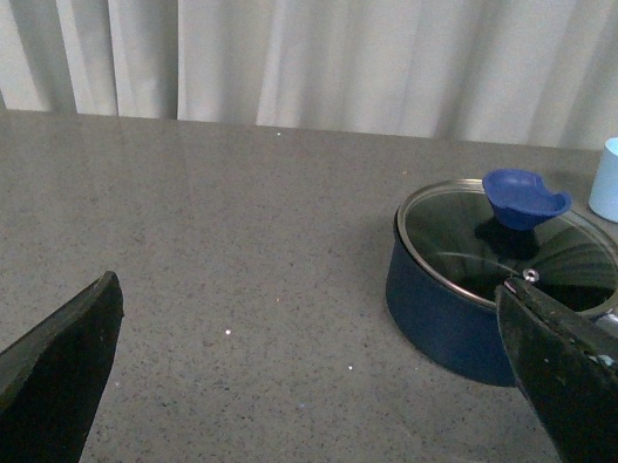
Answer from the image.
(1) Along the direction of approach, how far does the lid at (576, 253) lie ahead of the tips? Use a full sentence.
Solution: Along where the gripper points, the separation between its tips and the lid at (576, 253) is 22.2 centimeters.
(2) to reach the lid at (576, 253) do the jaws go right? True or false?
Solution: True.
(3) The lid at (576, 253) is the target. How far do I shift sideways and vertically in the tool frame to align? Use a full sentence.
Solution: The sideways and vertical offset from the gripper's axis to the lid at (576, 253) is 24.5 centimeters right and 16.0 centimeters down.
